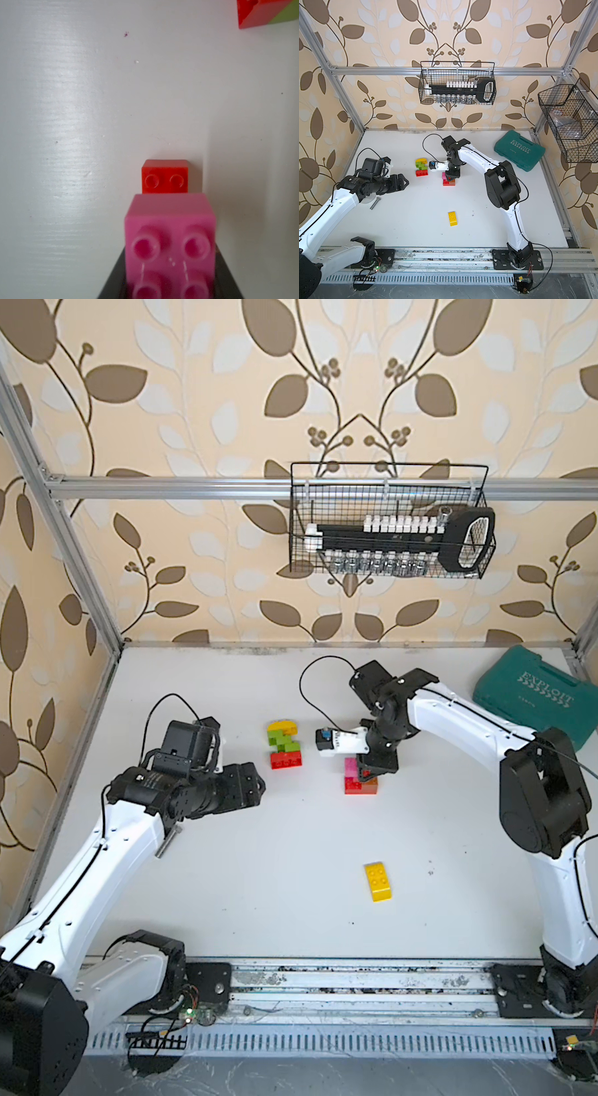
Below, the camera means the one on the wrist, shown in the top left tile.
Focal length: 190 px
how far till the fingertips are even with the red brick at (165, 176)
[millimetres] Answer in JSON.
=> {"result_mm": 37}
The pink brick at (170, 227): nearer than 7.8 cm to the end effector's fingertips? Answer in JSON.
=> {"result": true}
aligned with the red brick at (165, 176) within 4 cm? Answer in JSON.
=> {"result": true}
